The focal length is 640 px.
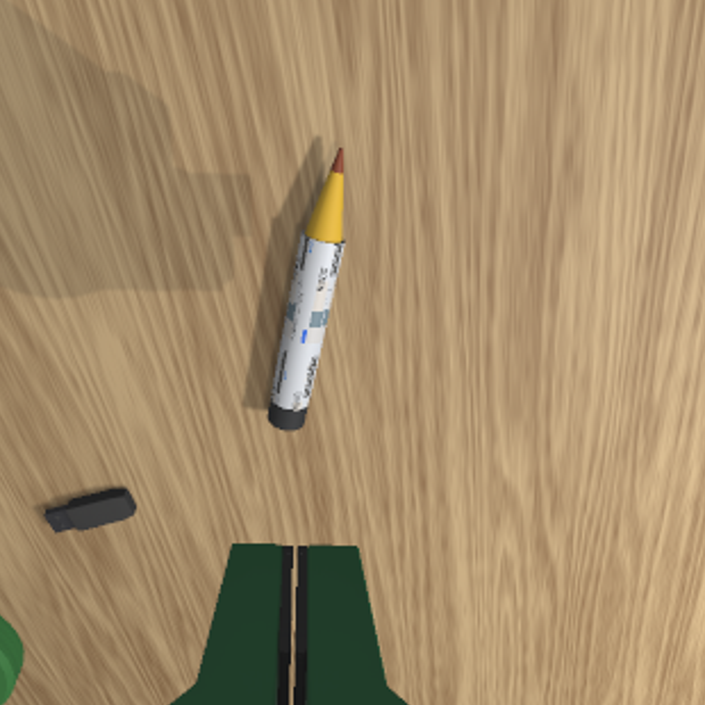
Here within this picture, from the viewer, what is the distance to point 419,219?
25.6 cm

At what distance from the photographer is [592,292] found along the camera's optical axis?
27.7cm

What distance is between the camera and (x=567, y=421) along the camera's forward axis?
0.993ft

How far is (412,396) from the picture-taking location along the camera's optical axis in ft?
0.945

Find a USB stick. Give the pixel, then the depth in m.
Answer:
(92, 510), 0.284 m

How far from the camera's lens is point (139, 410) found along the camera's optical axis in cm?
27.6

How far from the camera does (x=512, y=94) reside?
0.794ft

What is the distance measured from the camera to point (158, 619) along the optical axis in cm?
33.0

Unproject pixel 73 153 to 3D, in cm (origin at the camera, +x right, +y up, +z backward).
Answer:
(-9.8, 6.8, -23.2)

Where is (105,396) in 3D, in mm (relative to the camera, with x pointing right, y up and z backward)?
(-107, -20, -271)

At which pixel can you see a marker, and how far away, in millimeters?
(310, 303), 247 millimeters

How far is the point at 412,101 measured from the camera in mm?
239
